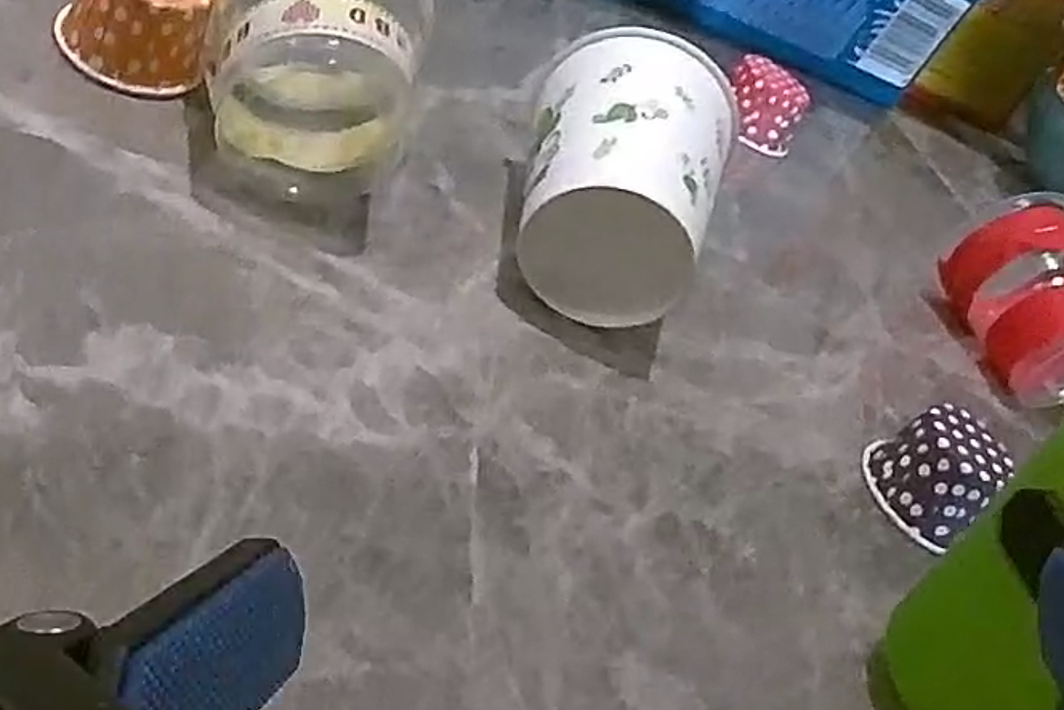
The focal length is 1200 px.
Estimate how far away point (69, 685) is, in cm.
8.2
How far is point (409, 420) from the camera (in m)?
0.279
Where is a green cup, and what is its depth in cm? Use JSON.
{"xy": [975, 686], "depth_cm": 27.9}
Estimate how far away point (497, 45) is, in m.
0.473
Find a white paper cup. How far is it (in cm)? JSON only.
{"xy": [636, 108], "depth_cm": 34.9}
